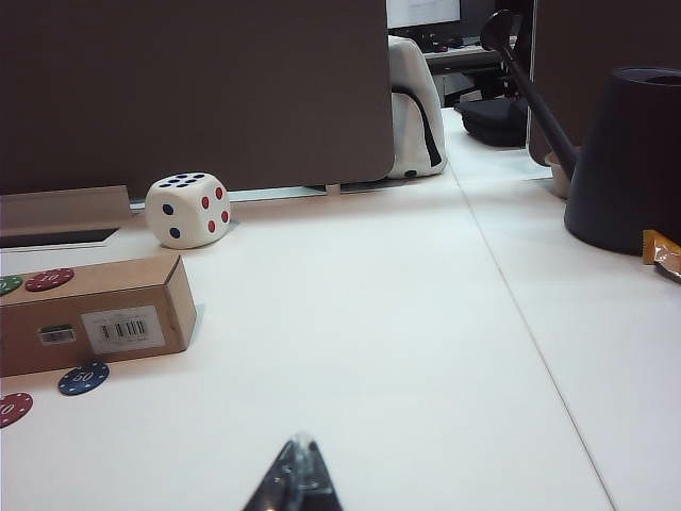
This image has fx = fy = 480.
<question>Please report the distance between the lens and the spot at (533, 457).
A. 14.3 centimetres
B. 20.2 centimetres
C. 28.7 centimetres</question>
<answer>C</answer>
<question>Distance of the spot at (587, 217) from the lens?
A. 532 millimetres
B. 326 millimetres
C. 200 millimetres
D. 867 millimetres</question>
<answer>A</answer>
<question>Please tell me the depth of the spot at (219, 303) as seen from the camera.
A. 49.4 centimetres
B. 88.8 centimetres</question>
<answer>A</answer>
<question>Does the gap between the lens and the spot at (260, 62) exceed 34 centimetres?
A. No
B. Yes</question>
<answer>B</answer>
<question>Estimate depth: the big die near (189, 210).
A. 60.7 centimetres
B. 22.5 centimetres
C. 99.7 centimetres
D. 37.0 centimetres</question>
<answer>A</answer>
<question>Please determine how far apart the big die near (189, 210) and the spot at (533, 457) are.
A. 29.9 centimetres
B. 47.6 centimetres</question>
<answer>B</answer>
